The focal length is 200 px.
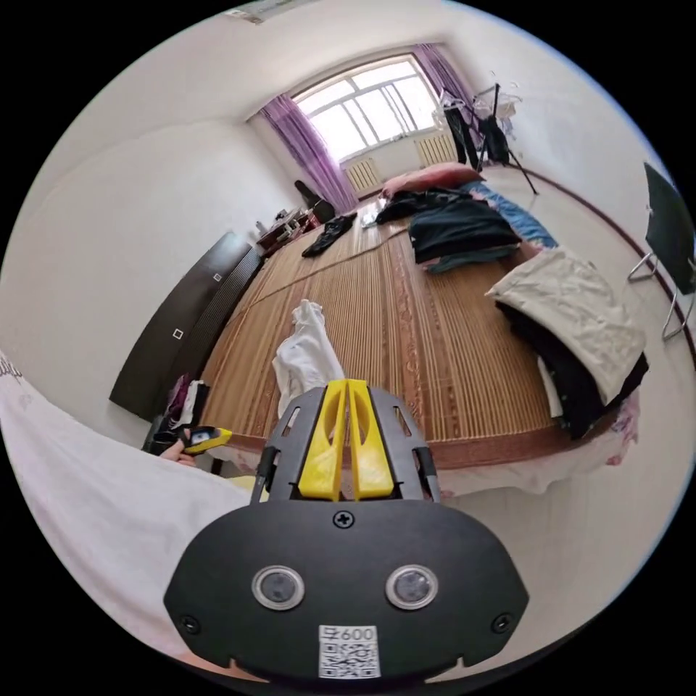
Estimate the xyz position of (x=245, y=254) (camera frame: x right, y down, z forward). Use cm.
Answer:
(-129.2, -129.4, 218.8)

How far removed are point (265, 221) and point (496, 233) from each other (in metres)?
3.190

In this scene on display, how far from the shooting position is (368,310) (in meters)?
0.831

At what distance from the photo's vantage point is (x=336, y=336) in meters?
0.844

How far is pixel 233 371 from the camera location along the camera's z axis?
3.833 feet

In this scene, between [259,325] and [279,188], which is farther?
[279,188]

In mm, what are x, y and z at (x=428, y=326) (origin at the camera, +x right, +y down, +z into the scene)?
(258, -101, 619)

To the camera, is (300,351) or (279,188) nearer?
(300,351)

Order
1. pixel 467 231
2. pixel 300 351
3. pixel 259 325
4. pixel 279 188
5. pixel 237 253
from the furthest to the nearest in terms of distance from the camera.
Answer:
1. pixel 279 188
2. pixel 237 253
3. pixel 259 325
4. pixel 300 351
5. pixel 467 231

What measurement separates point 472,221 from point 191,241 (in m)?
2.533

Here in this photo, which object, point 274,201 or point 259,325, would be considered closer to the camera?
point 259,325

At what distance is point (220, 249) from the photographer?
191.1 centimetres

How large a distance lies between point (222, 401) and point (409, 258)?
4.161 ft

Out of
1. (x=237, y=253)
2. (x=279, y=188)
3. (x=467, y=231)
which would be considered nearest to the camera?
(x=467, y=231)

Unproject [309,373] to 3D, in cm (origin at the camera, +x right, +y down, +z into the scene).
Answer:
(-15.6, 6.0, 82.0)

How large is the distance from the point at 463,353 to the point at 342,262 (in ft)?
3.026

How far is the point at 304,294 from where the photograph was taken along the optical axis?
1.180 meters

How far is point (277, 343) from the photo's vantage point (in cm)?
105.4

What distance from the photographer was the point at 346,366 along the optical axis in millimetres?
739

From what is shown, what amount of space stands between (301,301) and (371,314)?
0.531 metres

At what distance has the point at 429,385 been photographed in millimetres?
525

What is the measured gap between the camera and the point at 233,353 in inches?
50.60

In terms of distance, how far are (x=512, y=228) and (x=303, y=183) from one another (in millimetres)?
4401
